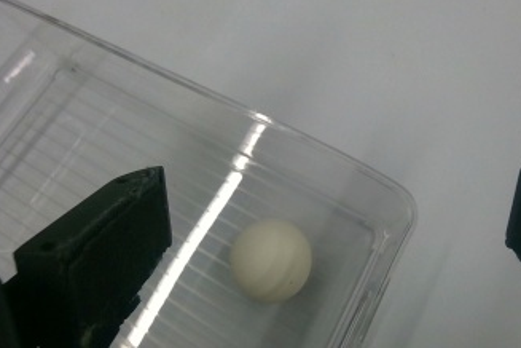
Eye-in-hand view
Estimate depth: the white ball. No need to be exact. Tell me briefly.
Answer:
About 19 cm.
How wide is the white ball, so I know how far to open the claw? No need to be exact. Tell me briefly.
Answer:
Looks like 5 cm.
